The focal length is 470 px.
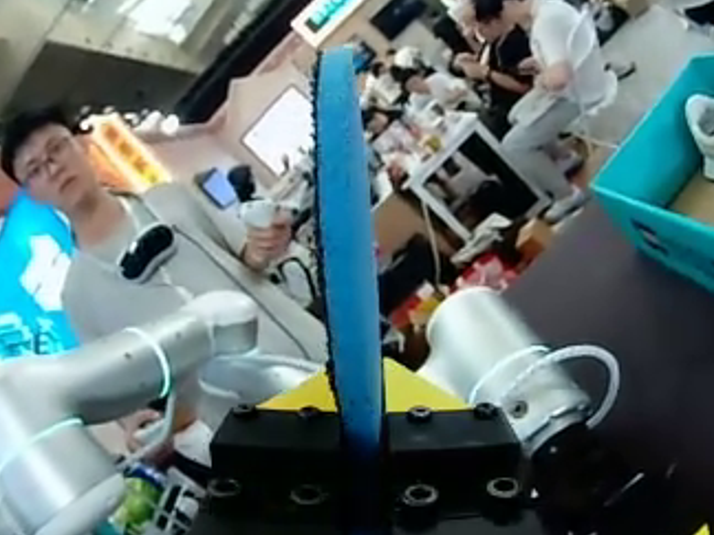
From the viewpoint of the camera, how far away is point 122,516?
163.3cm

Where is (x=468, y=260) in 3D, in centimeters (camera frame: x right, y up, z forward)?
(53.8, 2.5, 221.0)

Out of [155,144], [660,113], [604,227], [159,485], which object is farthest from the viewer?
[155,144]

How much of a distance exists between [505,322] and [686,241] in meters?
0.226

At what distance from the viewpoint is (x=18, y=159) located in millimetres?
770

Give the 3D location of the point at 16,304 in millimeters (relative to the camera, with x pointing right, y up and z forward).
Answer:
(-1173, -183, 1295)

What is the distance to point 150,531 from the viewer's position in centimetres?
164.3

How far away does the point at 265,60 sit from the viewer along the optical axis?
23.146 feet

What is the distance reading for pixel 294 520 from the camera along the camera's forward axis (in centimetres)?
7.0

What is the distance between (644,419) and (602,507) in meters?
0.196

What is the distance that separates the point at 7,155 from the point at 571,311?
3.732 feet

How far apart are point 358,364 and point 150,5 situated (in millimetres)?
7140

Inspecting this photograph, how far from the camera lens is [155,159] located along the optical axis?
508.4cm

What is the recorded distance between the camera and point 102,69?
17.106ft

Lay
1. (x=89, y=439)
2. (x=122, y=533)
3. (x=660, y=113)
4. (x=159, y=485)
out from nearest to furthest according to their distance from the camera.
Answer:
(x=89, y=439) → (x=660, y=113) → (x=122, y=533) → (x=159, y=485)

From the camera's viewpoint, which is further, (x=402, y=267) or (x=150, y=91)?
(x=150, y=91)

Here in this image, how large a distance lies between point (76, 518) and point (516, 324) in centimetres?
47.1

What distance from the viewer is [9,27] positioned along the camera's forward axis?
3.587m

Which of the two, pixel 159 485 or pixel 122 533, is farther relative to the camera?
pixel 159 485

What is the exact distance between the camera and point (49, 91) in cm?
457.8

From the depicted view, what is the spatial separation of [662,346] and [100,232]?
3.456ft

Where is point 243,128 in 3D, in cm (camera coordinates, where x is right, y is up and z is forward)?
(-189.7, 225.7, 727.6)

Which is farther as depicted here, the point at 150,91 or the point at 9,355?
the point at 150,91
